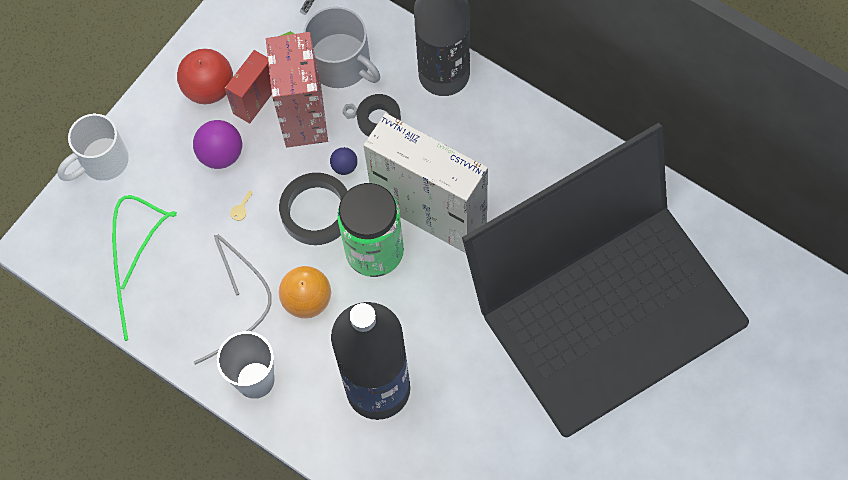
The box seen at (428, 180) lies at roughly 1.98 metres from the camera.
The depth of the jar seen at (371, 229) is 2.00 metres.
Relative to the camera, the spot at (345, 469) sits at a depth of 2.04 metres.
